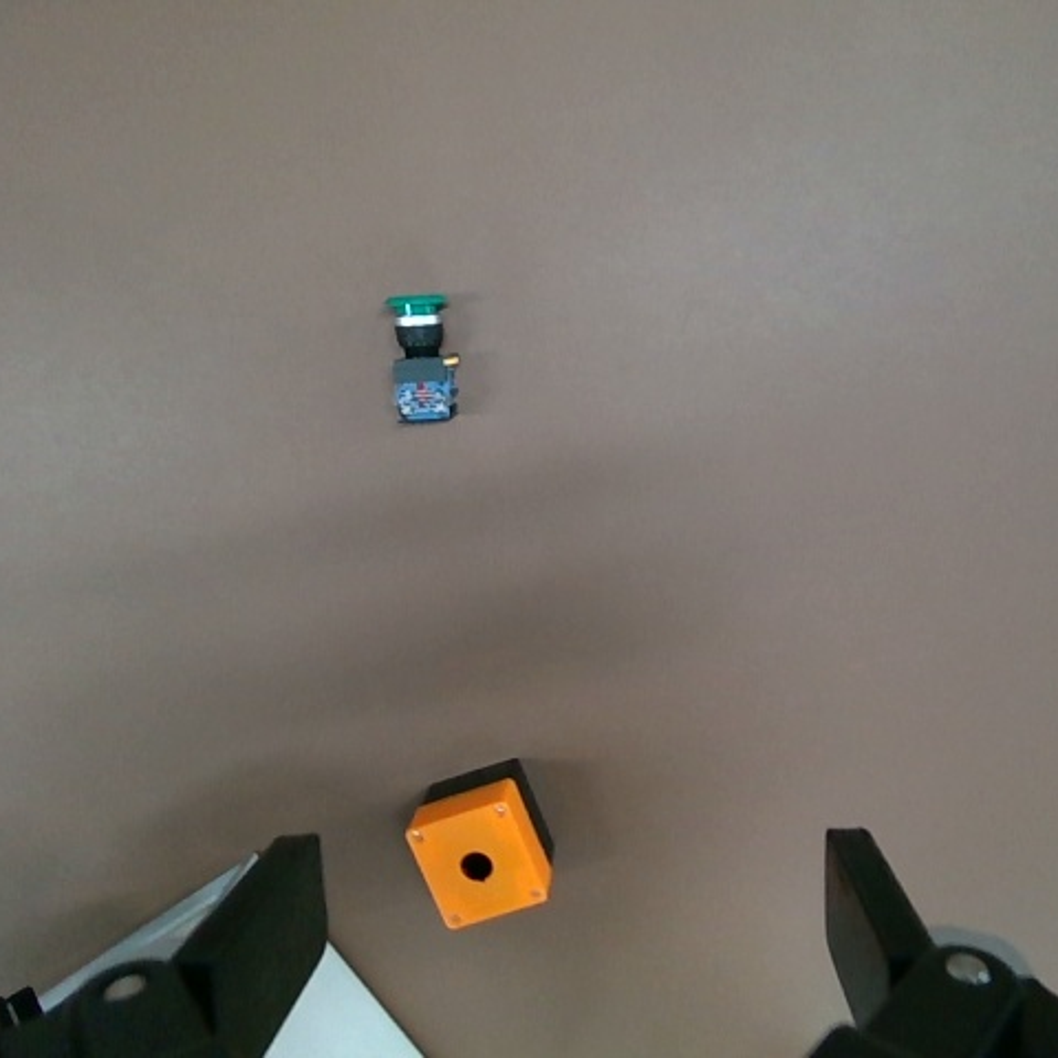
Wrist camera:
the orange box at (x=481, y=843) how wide 0.087 metres
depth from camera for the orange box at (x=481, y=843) 0.565 metres
